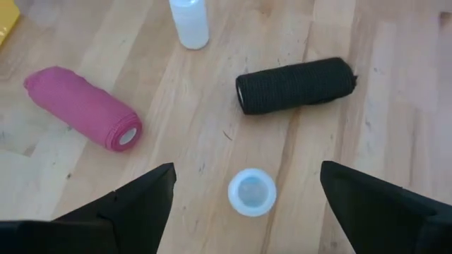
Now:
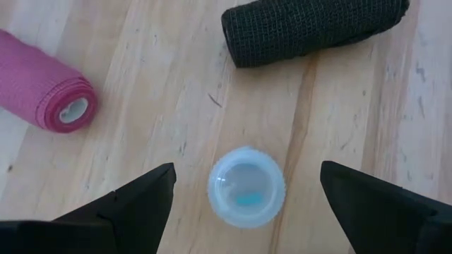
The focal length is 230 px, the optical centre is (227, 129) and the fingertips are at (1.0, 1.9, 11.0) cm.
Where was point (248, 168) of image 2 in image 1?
[253, 181]
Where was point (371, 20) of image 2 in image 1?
[333, 91]
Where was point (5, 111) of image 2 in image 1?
[76, 132]
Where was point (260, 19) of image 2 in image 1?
[263, 83]
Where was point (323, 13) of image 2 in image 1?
[302, 83]
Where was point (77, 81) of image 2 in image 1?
[133, 116]
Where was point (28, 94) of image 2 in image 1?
[102, 123]
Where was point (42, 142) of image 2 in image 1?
[95, 158]
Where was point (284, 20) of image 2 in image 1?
[278, 85]
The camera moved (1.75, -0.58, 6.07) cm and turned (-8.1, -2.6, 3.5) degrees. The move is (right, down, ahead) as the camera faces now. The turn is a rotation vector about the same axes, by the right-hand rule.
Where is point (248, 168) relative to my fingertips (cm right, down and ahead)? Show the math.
Match in image 1: (253, 181)
Lens distortion: small
Corrected for the turn = (253, 181) rotated by (8.1, 2.6, -3.5) degrees = (265, 146)
Disparity in y = 146 - 168 = -22 px
Pixels from centre = 146 - 129 = 17 px
Depth = (focal length * move down - pixels from centre * move ahead) / disparity = (230 * (-0.58) - 17 * 6.07) / (-22) = (-133.4 - 103.19) / (-22) = -236.59 / (-22) = 10.8 cm
Right of the camera = (x - centre x) * depth / focal length = (248 - 227) * 10.8 / 230 = 1.0 cm
Down from the camera = (y - centre y) * depth / focal length = (168 - 129) * 10.8 / 230 = 1.8 cm
Offset = (right, down, depth) - fingertips = (1.0, 1.8, 10.8) - (1.0, 1.9, 11.0) = (0.0, -0.1, -0.2) cm
Between the fingers? yes
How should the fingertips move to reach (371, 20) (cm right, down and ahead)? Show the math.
Match in image 1: (333, 91)
Lens distortion: small
Corrected for the turn = (333, 91) rotated by (8.1, 2.6, -3.5) degrees = (346, 48)
Disparity in y = 48 - 20 = 28 px
Pixels from centre = 48 - 129 = -81 px
Depth = (focal length * move down - pixels from centre * move ahead) / disparity = (230 * (-0.58) - (-81) * 6.07) / 28 = (-133.4 - (-491.67)) / 28 = 358.27 / 28 = 12.8 cm
Right of the camera ≈ 8.1 cm
Down from the camera ≈ -6.2 cm
Offset = (right, down, depth) - fingertips = (8.1, -6.2, 12.8) - (1.0, 1.9, 11.0) = (7.1, -8.1, 1.8) cm
Between the fingers? no
